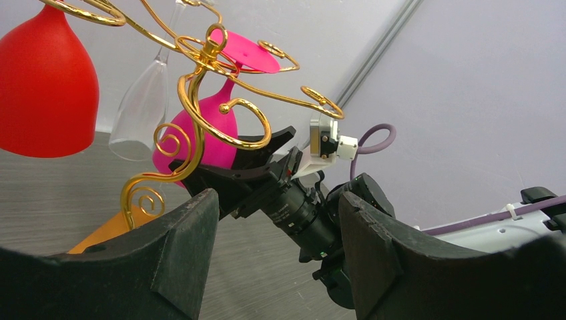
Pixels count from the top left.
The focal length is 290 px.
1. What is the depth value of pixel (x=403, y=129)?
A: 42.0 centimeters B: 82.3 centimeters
B
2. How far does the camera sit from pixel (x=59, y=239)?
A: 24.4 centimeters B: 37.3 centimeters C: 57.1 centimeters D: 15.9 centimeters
B
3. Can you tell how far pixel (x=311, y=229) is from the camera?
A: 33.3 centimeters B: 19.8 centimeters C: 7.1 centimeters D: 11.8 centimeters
A
